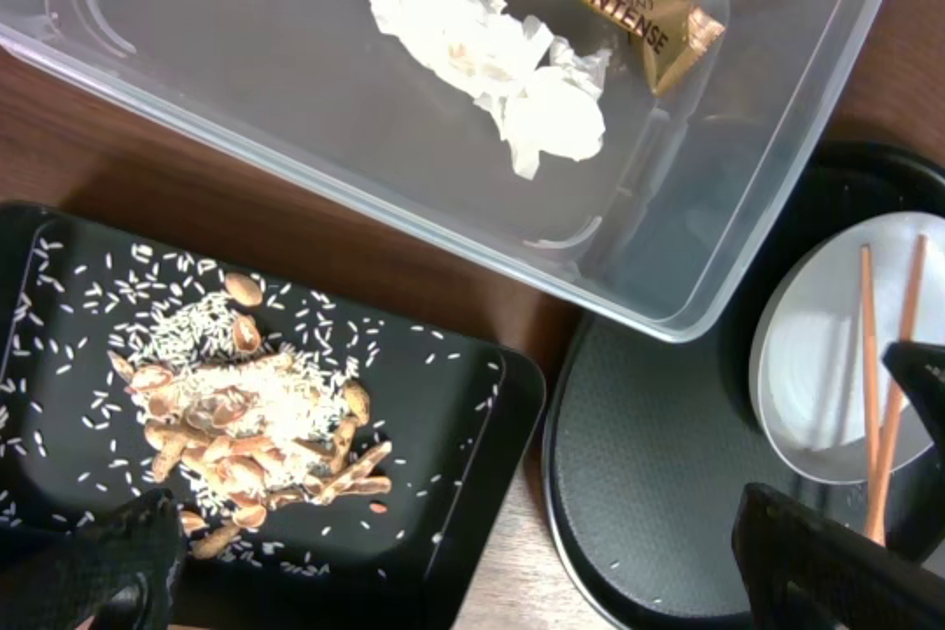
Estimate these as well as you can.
- If I want the fingers aimed exactly at the brown-and-gold wrapper, how do I shift them without going forward?
- Along its own axes, the gripper should go toward the brown-and-gold wrapper by 10.2 centimeters right and 7.8 centimeters up.
- How much reach is still needed along the approach axis to get level with the brown-and-gold wrapper?
- Ignoring sideways offset, the brown-and-gold wrapper is ahead of the fingertips along the gripper's pointing direction by 24.3 centimeters.
- Determine the left-right offset of the pale round plate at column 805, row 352 from the fingertips.
- For the fingers to line up with the pale round plate, the hand should shift 23.0 centimeters right.
- How far must the jaws travel forward to reach the level of the pale round plate?
- Only counting the approach direction, the pale round plate is forward of the fingertip plane by 25.9 centimeters.
